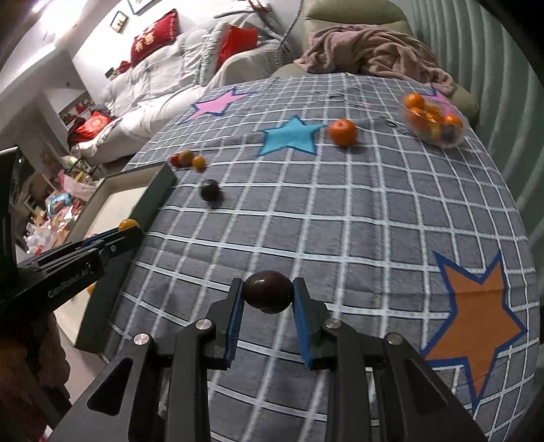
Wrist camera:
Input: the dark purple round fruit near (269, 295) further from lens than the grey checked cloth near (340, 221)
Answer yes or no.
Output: No.
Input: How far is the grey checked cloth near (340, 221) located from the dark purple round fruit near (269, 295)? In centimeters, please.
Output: 11.6
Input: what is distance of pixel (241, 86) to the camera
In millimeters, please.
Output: 541
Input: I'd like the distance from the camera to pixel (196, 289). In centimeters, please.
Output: 18.5
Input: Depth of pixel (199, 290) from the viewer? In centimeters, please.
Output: 18.4
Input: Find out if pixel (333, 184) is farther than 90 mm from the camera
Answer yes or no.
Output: Yes.
